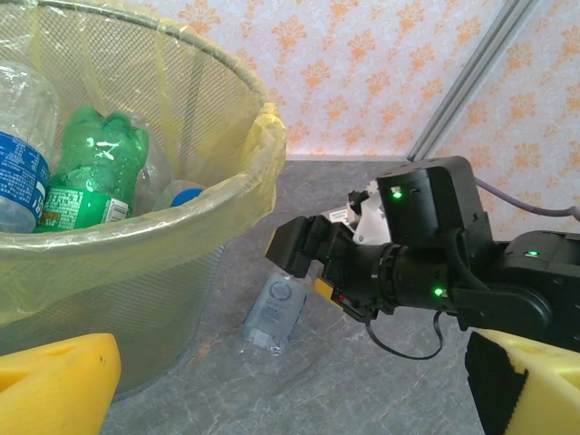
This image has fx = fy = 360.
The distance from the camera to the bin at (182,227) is 0.172 m.
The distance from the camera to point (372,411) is 0.417 m.
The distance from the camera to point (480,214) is 0.271 m.
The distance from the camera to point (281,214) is 0.602 m.
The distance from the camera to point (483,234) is 0.270 m.
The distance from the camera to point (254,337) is 0.385 m.
